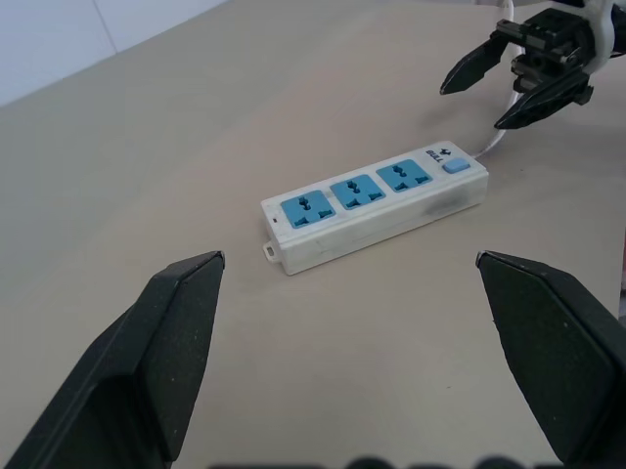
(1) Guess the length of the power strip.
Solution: roughly 0.170 metres
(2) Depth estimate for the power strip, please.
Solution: roughly 0.273 metres
